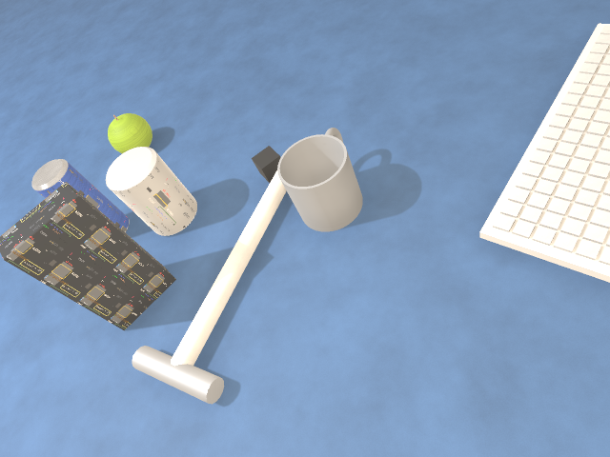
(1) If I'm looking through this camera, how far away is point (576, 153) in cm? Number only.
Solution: 45.3
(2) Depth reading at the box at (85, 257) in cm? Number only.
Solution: 45.3
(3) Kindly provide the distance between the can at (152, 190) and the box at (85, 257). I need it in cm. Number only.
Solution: 12.2
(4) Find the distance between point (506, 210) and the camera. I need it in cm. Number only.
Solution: 44.1
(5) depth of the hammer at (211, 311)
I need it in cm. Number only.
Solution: 48.1
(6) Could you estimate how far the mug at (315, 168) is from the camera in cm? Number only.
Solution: 54.0
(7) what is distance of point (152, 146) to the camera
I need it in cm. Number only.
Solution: 75.1
